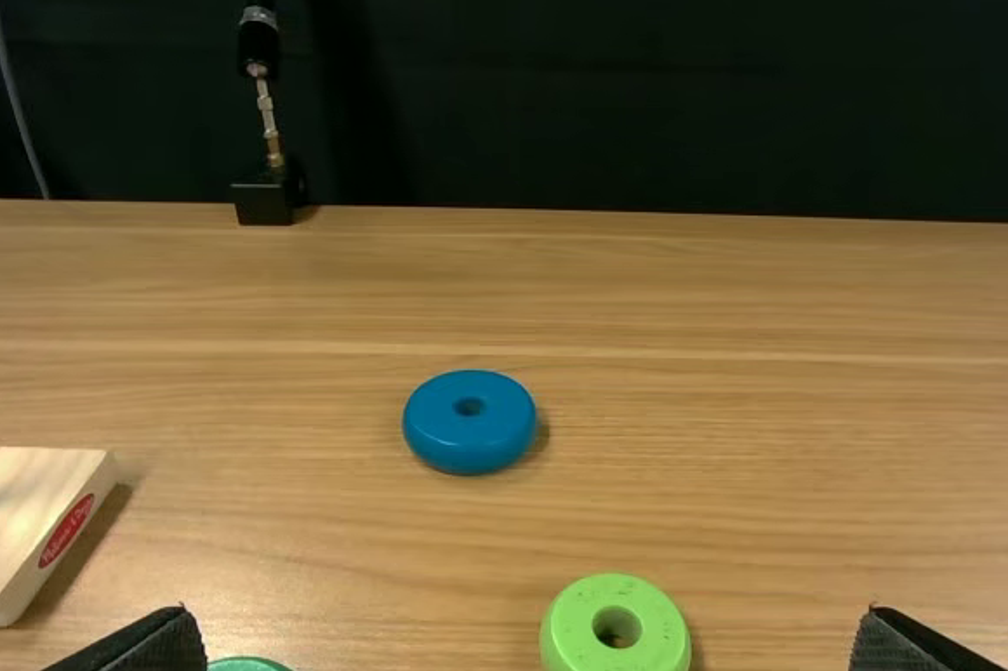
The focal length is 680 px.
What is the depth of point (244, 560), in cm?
28.5
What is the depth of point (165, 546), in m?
0.290
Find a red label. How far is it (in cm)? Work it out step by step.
Location: (70, 527)
Opposite edges: (42, 567), (91, 493)
Size in pixels = √((91 - 42)² + (567 - 493)²) = 89 px
True size ≈ 3.6 cm
Depth = focal length × true size / size in pixels = 680 × 3.6 / 89 = 27.5 cm
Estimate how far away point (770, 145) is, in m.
0.693
